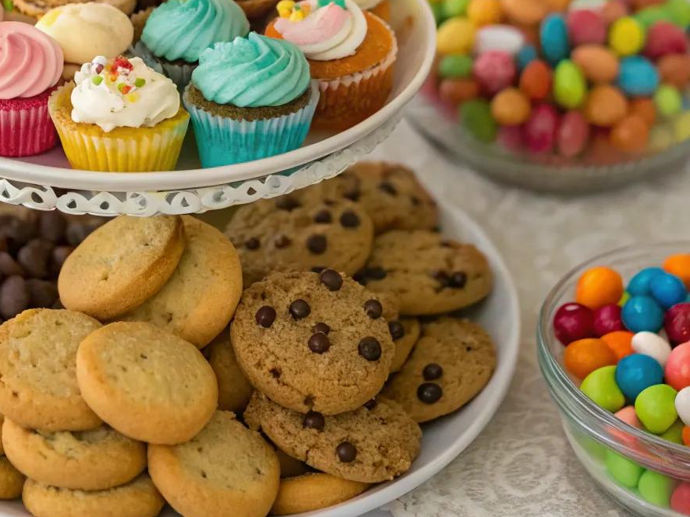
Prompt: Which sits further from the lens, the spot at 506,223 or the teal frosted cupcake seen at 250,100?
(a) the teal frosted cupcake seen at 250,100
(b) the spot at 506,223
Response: (b)

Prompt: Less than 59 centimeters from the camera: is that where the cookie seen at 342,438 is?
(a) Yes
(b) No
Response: (b)

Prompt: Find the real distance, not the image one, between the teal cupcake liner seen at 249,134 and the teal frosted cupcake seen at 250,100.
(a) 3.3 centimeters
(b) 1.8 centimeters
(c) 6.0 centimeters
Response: (b)

